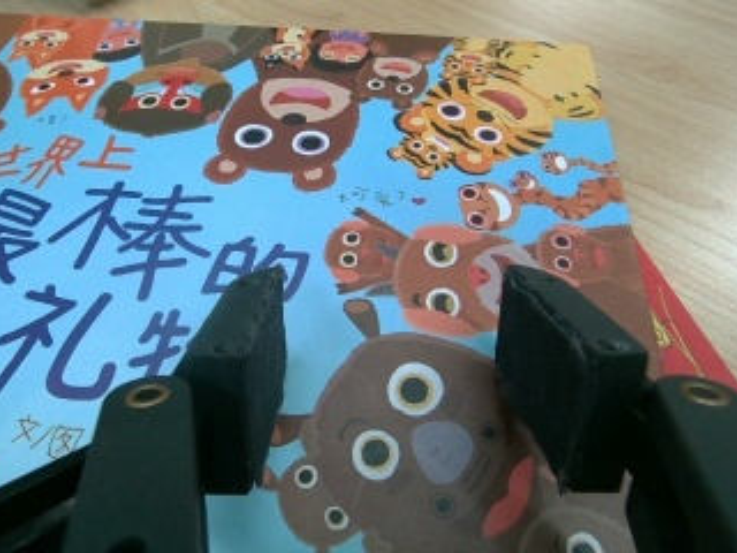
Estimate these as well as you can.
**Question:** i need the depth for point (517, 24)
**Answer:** I'd say 9.1in.

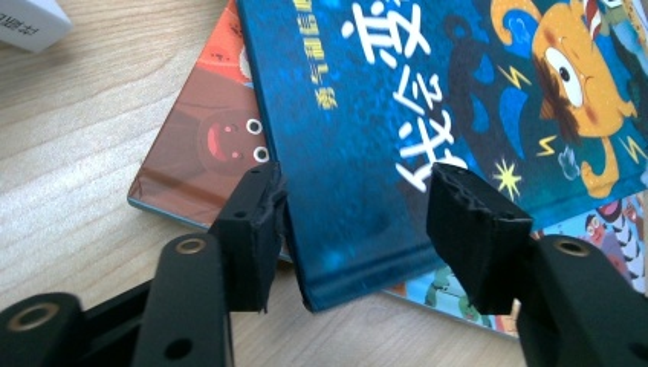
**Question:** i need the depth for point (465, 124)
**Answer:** I'd say 5.4in.

